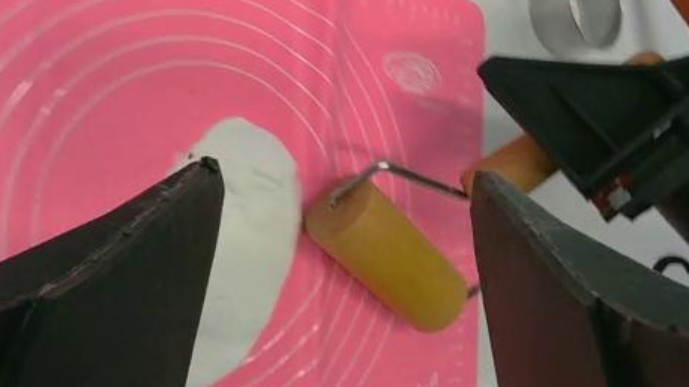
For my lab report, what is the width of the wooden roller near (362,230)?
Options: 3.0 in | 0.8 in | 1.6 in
1.6 in
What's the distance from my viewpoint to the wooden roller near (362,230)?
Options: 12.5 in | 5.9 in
12.5 in
